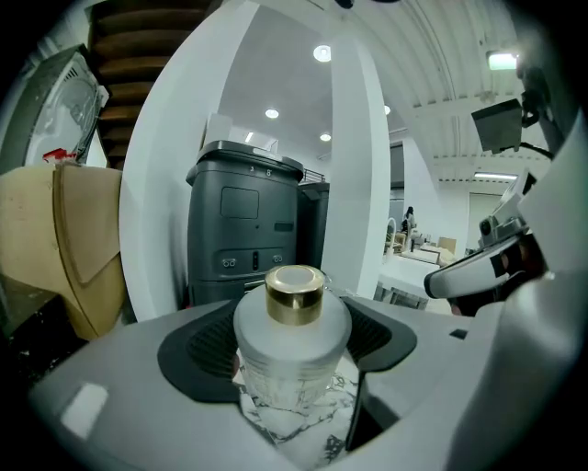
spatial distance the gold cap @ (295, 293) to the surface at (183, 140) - 100 centimetres
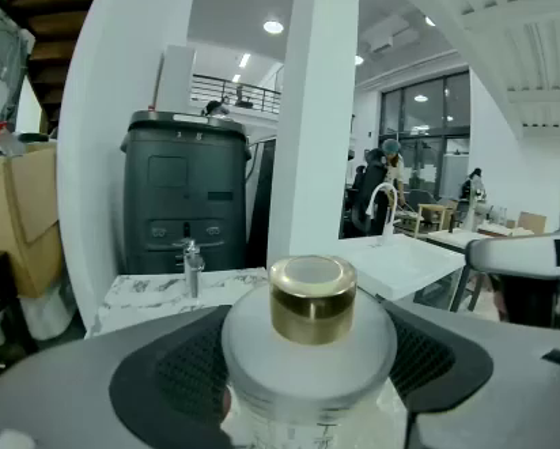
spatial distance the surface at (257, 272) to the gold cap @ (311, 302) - 64 centimetres
